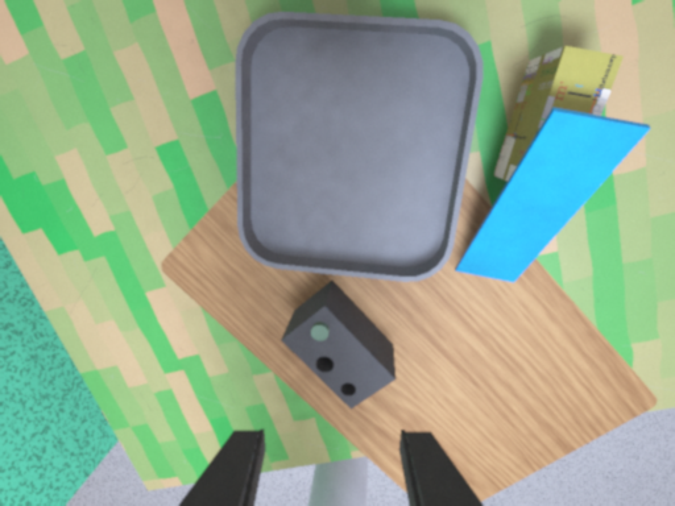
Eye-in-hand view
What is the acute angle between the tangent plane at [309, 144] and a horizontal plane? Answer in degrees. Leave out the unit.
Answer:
0
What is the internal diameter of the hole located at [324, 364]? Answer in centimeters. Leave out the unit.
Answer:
1.9
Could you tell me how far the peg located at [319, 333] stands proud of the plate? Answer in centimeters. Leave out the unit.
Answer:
0.7
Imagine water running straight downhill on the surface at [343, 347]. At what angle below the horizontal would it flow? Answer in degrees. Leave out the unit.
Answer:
0
